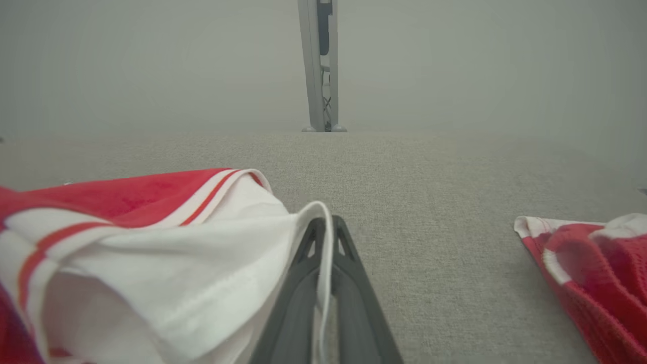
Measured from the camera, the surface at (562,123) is 0.560 meters away.
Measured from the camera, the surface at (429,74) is 0.532 meters away.
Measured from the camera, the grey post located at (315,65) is 0.547 meters away.
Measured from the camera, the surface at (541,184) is 0.233 meters away.
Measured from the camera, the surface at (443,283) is 0.156 meters away.
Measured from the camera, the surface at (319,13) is 0.485 meters away.
